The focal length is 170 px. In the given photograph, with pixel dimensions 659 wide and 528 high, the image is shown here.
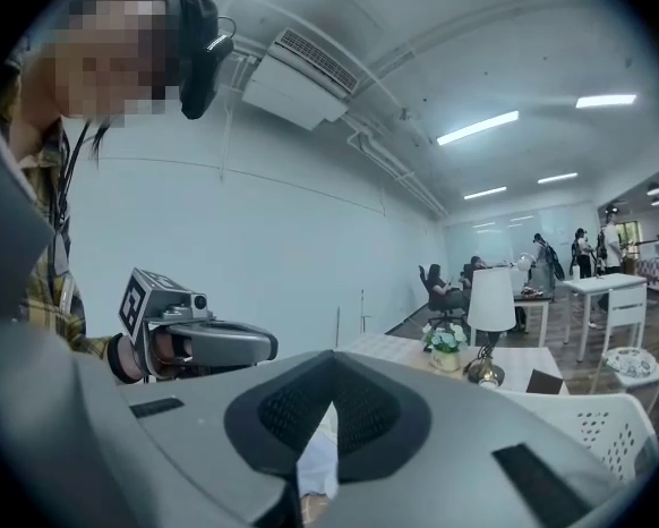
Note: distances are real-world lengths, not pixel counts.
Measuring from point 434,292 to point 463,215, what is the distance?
10.617 ft

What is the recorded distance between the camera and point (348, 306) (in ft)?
6.627

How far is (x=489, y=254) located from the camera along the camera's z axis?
11.387ft

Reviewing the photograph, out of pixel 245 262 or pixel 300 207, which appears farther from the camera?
pixel 300 207

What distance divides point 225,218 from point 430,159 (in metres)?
3.685

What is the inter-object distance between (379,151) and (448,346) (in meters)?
2.339

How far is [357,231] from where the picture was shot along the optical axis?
2.265m

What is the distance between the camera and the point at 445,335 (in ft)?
1.717

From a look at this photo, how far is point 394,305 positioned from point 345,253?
137.2cm

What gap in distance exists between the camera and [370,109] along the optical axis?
1.752 m

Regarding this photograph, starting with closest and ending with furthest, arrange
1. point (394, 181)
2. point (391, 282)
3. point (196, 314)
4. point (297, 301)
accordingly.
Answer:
point (196, 314), point (297, 301), point (391, 282), point (394, 181)

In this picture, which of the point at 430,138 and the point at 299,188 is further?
the point at 430,138

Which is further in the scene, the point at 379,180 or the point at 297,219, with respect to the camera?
the point at 379,180

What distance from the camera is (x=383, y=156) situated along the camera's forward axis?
6.942ft

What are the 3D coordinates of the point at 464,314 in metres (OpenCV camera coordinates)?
(2.364, 0.898, 2.449)

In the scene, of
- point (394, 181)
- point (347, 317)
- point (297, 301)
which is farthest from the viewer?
point (394, 181)

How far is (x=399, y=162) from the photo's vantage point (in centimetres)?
220.7

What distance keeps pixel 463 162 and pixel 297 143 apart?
11.339 feet

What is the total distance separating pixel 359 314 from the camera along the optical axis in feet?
7.019

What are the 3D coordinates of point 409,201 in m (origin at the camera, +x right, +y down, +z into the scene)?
(1.815, -1.435, 3.527)

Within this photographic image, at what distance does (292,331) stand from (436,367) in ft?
4.180

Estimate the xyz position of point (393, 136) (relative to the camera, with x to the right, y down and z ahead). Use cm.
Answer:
(94.7, -191.1, 209.7)

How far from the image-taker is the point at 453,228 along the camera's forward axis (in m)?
4.318
